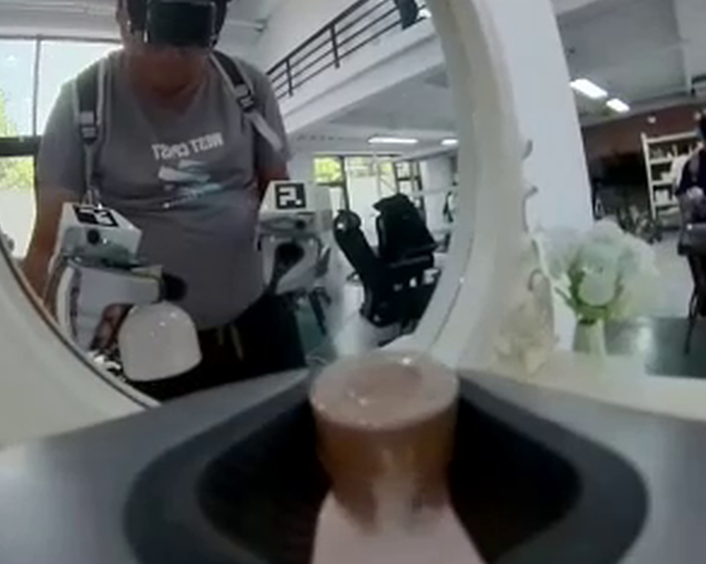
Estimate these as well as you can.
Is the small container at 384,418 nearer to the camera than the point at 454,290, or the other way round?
the small container at 384,418
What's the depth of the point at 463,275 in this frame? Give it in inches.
16.3 inches
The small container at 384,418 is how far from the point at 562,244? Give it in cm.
49.7 centimetres
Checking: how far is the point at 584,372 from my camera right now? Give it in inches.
18.5 inches
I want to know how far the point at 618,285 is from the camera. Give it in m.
0.424 metres
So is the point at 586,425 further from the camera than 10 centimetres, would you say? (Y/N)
N
